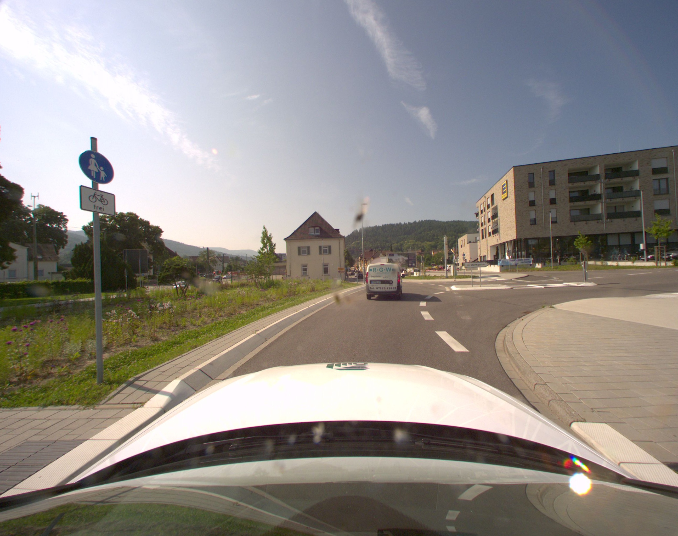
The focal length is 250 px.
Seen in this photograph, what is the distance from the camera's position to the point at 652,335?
4.88 m

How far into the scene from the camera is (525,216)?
4217cm

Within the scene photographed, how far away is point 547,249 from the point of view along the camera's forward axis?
48.2 m

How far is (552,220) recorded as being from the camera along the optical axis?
135ft

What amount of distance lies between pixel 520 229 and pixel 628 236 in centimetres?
1575

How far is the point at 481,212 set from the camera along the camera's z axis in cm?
6348

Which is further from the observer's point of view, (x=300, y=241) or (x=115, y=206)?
(x=300, y=241)

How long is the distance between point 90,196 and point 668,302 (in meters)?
15.4

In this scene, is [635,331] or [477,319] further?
[477,319]

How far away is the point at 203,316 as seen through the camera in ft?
28.1

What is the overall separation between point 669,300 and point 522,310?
18.0 feet

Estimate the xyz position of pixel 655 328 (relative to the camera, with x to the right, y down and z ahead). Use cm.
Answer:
(665, 130, 542)

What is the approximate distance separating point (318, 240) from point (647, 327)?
46.9 m

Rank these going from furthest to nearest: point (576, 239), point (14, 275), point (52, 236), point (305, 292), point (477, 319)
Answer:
point (52, 236) → point (14, 275) → point (576, 239) → point (305, 292) → point (477, 319)

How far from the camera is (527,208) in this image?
138ft

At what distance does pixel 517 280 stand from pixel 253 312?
27142 millimetres

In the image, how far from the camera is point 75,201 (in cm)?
297

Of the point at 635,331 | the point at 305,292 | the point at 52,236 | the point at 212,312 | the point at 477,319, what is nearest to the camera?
the point at 635,331

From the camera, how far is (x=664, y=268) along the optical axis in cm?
2202

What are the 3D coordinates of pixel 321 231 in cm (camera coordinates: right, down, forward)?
(-453, -702, 5152)

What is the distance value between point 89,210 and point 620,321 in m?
10.6

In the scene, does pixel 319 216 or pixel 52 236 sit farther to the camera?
pixel 52 236

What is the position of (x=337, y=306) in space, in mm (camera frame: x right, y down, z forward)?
(-284, 1656, 10780)
